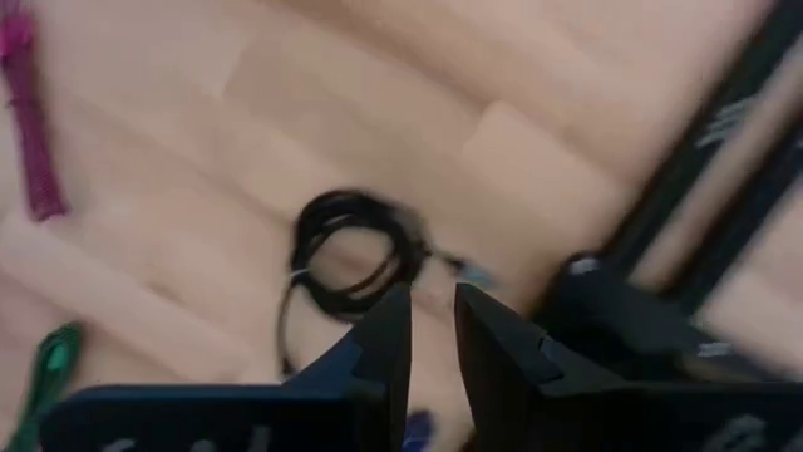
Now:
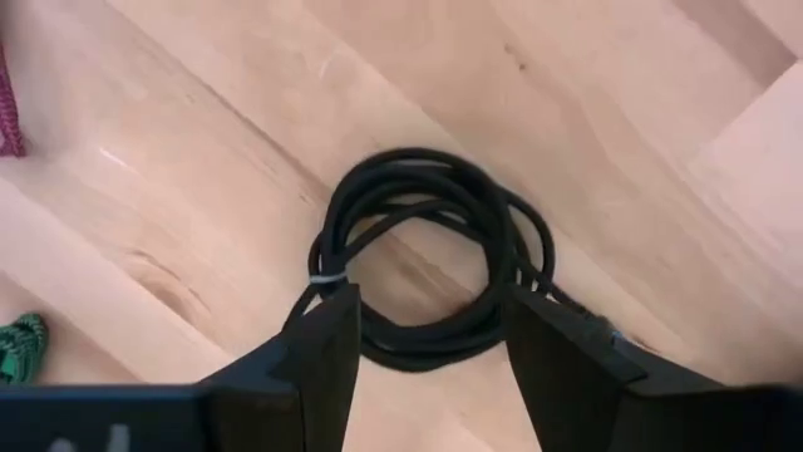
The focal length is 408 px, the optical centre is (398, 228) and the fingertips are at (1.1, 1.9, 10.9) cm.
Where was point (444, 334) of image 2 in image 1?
[369, 293]
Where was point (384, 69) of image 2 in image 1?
[300, 141]
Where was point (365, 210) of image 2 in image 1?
[314, 231]
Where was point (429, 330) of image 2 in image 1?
[358, 292]
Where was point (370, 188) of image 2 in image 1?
[313, 218]
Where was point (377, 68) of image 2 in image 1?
[294, 141]
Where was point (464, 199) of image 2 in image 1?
[367, 212]
